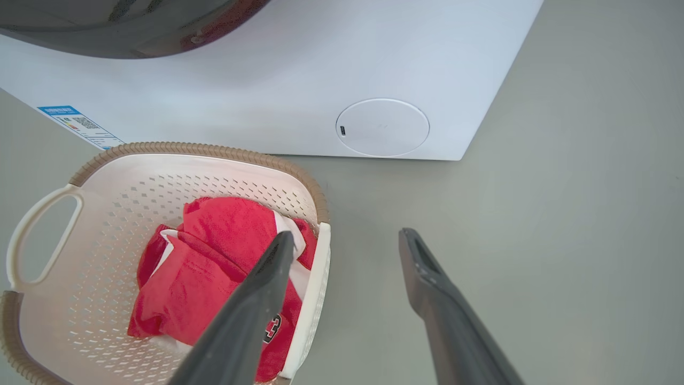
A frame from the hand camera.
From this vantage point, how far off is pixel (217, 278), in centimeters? 28.8 cm, roughly.
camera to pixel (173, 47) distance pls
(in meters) Roughly 0.214 m.
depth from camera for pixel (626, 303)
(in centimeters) 27.4 cm, roughly.
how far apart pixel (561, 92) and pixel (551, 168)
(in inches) approx 5.6 in
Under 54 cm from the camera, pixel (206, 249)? Yes
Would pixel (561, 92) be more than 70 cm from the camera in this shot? No
